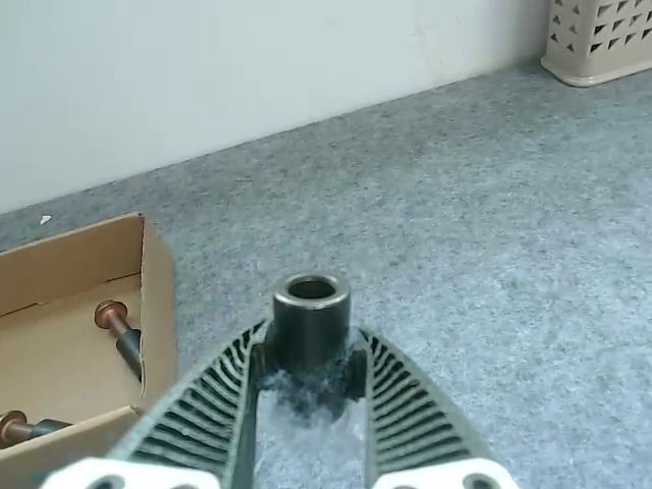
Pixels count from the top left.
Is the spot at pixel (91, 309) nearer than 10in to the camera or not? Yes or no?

No

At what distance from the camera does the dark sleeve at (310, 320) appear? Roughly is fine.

About 4in from the camera.

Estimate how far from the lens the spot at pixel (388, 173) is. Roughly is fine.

It's 15in away.

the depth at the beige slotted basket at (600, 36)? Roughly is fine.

Roughly 15in.

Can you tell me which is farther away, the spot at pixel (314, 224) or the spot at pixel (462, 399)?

My answer is the spot at pixel (314, 224).

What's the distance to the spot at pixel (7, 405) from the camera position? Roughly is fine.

Roughly 11in.

